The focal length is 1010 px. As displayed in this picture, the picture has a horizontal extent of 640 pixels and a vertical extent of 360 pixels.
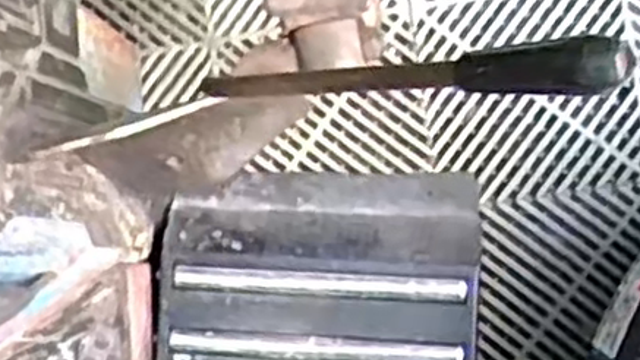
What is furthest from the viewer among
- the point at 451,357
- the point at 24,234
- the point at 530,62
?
the point at 451,357

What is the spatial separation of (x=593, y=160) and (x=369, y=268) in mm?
228

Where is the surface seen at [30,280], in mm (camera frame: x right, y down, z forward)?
(-212, 73, 738)

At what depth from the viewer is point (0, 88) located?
61.1 cm

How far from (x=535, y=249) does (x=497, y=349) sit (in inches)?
3.90

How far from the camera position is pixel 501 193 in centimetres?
93.6

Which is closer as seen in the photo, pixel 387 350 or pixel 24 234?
pixel 24 234

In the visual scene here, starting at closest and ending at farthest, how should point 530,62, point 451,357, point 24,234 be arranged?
point 530,62, point 24,234, point 451,357

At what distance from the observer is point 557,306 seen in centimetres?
92.0

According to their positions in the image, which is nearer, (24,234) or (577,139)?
(24,234)

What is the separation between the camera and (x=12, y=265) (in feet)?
2.287

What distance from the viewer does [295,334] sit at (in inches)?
36.50

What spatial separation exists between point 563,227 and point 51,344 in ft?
1.564

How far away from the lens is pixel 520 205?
933mm

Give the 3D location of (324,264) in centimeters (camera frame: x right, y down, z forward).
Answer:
(0.4, 7.7, 92.7)

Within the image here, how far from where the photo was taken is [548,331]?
3.034ft

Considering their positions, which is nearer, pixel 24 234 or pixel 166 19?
pixel 24 234

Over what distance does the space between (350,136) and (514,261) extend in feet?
0.633

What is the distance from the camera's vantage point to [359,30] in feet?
2.196

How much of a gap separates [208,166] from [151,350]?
0.831 ft

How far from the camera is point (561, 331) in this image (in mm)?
923

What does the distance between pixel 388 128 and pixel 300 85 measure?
18.99 inches

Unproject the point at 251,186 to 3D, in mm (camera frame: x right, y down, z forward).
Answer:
(-65, 6, 959)
